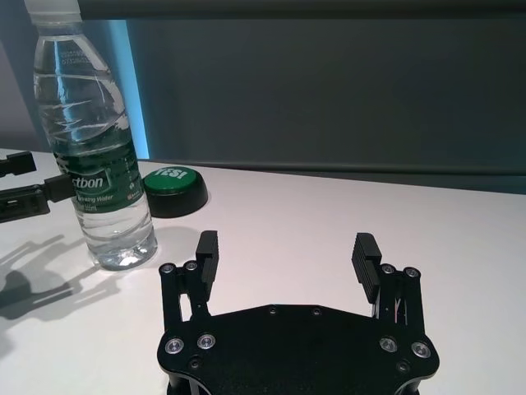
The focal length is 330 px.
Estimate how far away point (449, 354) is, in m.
0.234
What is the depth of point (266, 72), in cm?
71.5
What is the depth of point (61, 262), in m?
0.323
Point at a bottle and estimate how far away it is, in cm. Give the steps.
Location: (94, 148)
Endpoints: (50, 142), (127, 120)
Size in pixels = sqrt((127 - 50)^2 + (142 - 120)^2) = 80 px
Physical size ≈ 5.9 cm
Depth = focal length * physical size / size in pixels = 330 * 5.9 / 80 = 24.3 cm
